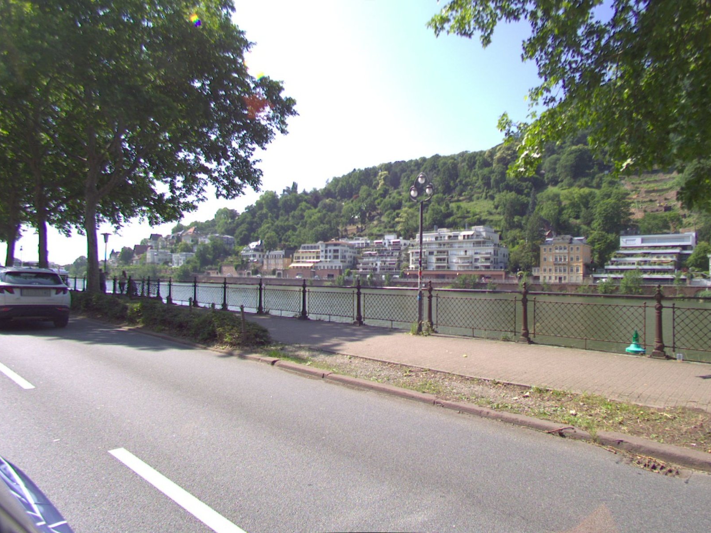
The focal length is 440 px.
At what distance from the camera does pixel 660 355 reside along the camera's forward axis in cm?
770

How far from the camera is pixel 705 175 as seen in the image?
6.98 meters

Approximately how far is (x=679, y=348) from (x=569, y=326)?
1.87m

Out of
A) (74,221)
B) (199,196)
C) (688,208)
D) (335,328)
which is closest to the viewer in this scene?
(688,208)

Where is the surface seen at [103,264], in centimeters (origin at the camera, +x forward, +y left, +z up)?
(2641, 1463, 14)

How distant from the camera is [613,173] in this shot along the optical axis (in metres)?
7.99

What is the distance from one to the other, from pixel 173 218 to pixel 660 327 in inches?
1307

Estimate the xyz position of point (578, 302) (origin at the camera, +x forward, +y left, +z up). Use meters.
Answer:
(8.72, -4.47, -0.71)

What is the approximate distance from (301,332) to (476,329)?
14.7ft

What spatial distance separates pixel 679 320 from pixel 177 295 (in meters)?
19.4

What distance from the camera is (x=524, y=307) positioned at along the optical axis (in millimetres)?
9579

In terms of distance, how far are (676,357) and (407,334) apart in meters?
5.55

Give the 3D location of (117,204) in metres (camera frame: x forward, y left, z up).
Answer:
(36.12, 18.89, 4.76)

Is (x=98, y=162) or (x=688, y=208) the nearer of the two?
(x=688, y=208)

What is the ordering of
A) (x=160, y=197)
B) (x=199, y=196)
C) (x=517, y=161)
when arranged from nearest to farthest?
(x=517, y=161)
(x=199, y=196)
(x=160, y=197)

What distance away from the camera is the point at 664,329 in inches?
303

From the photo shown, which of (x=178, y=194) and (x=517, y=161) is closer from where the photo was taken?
(x=517, y=161)

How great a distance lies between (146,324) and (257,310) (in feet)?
13.6

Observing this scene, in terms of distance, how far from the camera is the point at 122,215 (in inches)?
1586

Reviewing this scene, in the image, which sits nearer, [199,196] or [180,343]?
[180,343]

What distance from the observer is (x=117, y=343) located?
10.3 m

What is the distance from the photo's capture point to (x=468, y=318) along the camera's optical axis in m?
10.3

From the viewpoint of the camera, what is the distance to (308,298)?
1449 cm
